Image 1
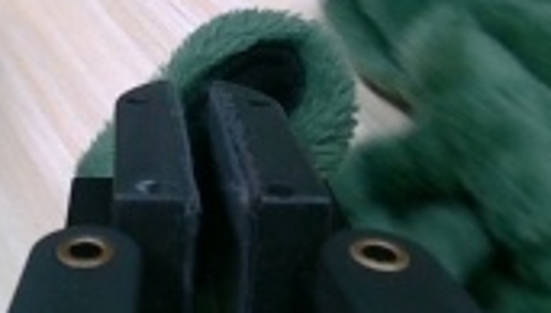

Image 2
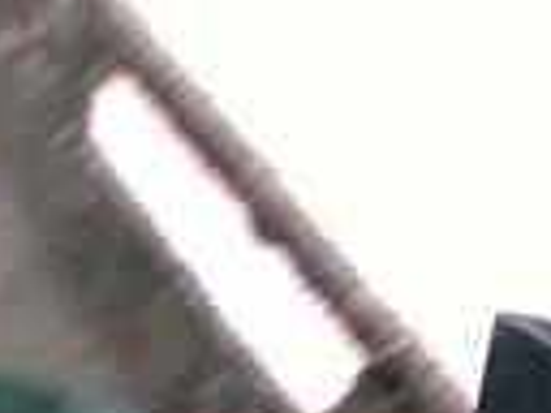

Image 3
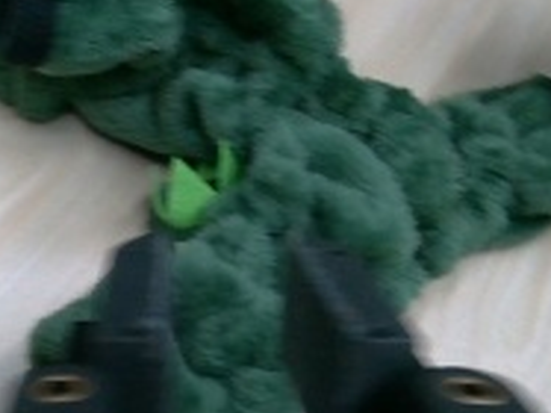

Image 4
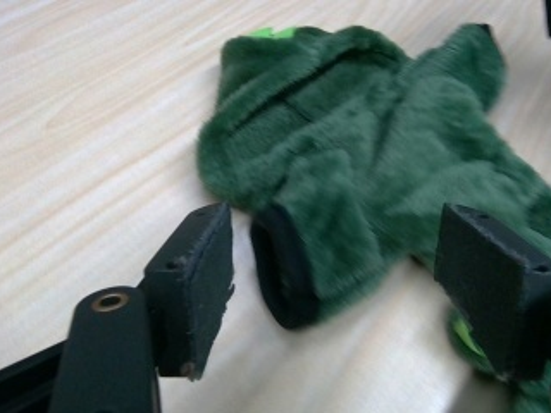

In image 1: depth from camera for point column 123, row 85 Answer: 22.2cm
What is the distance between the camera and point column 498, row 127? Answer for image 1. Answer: 16.1cm
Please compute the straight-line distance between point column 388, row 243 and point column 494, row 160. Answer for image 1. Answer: 9.1cm
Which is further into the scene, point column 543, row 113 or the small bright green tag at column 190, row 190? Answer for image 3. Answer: point column 543, row 113
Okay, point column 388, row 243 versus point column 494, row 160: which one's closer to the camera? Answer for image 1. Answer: point column 388, row 243
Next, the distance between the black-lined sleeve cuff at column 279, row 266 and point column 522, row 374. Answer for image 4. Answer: 9.3cm
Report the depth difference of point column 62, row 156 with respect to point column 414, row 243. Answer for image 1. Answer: 12.9cm
